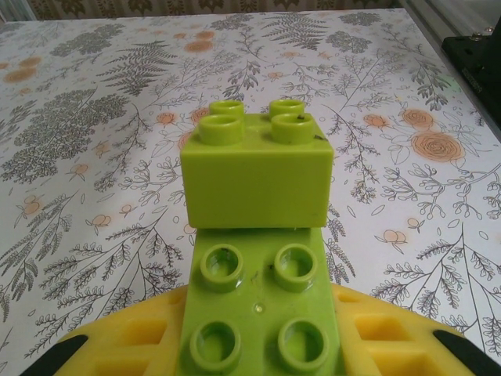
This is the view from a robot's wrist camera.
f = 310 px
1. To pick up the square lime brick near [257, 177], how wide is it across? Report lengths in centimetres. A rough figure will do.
approximately 3 cm
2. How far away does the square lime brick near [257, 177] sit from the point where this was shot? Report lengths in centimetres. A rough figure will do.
approximately 6 cm
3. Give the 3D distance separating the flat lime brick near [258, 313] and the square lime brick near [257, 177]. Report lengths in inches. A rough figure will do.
approximately 1 in
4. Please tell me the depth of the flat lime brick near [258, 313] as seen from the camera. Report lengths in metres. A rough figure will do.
approximately 0.06 m
